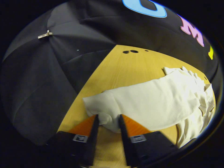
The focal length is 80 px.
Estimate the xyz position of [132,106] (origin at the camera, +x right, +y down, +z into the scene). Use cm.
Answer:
(4.3, 5.5, 15.1)

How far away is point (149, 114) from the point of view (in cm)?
13.9

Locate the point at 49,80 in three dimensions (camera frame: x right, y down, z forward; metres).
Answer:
(-0.381, -0.030, 0.337)

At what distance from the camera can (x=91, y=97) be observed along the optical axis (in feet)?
0.527

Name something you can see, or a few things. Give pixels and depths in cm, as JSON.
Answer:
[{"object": "outstretched sleeve", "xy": [100, 107], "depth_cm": 14.2}]

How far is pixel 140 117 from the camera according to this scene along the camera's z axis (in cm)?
13.4

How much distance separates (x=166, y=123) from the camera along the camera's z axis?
0.115 m

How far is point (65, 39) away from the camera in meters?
0.337

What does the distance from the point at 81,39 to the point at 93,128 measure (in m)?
0.560

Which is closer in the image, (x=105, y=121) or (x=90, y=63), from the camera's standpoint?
(x=105, y=121)

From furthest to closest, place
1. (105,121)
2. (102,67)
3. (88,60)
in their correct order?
(88,60) > (102,67) > (105,121)

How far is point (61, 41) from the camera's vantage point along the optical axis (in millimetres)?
325

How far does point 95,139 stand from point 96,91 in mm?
140

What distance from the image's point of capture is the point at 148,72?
265 millimetres

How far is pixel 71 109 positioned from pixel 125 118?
0.123 m

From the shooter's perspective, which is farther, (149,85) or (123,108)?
(149,85)

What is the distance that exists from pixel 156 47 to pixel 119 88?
0.539 metres

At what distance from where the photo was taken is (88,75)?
0.599 meters
